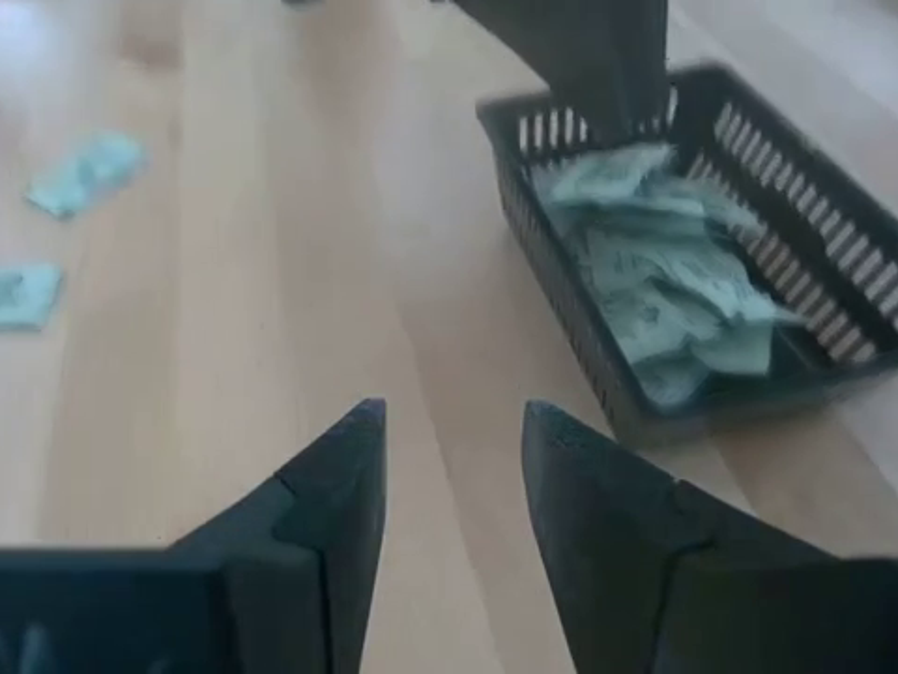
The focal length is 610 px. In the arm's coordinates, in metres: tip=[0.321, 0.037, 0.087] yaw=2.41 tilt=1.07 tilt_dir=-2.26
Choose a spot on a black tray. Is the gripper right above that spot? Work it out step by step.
Black tray: pixel (839, 261)
Going straight down, the gripper lands at: (462, 606)
Gap right in the image: about 0.142 m
Gap up in the image: about 0.103 m
Image right, in the arm's axes = (cos(yaw), sin(yaw)) = (cos(2.41), sin(2.41)) = (-0.744, 0.668)
Image up, in the arm's axes = (-sin(yaw), cos(yaw)) = (-0.668, -0.744)
Move = gap right * image right + gap up * image up = 0.142 * (-0.744, 0.668) + 0.103 * (-0.668, -0.744) = (-0.174, 0.018) m
New position = tip + move = (0.321, 0.037) + (-0.174, 0.018) = (0.147, 0.055) m
Distance to move = sqrt((-0.174)^2 + 0.018^2) = 0.175 m
Lined up (within 0.02 m)? 0.175 >= 0.02, so no
